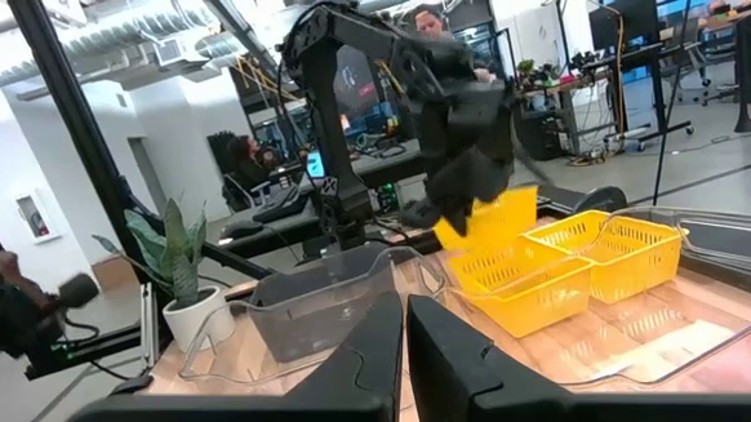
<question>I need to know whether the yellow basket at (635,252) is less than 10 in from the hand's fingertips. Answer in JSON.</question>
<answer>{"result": false}</answer>
